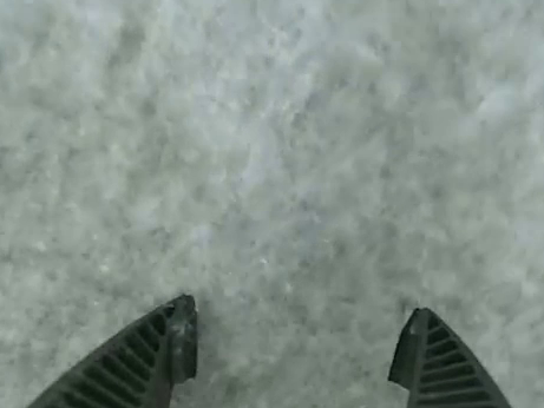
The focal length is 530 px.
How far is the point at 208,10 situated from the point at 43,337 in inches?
3.00

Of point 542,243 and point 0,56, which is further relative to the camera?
point 542,243

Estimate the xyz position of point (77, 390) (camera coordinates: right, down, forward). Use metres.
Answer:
(-0.034, 0.032, 0.090)

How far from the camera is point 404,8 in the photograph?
127 mm

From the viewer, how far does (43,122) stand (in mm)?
104

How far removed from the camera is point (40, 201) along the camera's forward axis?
104 millimetres

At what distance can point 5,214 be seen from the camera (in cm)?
10.3

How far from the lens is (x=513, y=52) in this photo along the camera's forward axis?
0.450 ft

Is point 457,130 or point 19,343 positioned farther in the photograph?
point 457,130

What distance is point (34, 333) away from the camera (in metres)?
0.105

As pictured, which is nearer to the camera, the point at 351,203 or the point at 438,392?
the point at 438,392

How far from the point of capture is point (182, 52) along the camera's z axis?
112mm

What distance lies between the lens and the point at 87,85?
0.106m

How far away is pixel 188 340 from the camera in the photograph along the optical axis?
10.3cm

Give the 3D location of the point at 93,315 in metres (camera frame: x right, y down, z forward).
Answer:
(-0.037, 0.023, 0.108)

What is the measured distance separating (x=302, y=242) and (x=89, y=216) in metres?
0.047

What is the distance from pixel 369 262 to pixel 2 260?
0.265ft

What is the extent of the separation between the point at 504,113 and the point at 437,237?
0.116 ft

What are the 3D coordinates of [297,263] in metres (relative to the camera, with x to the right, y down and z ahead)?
(0.006, 0.014, 0.122)

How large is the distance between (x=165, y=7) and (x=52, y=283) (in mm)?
61
